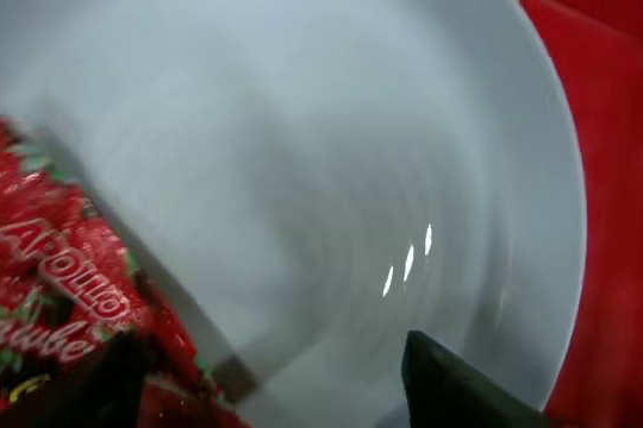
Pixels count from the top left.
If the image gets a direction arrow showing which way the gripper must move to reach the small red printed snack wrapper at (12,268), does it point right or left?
left
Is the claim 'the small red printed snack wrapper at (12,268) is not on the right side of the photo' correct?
yes
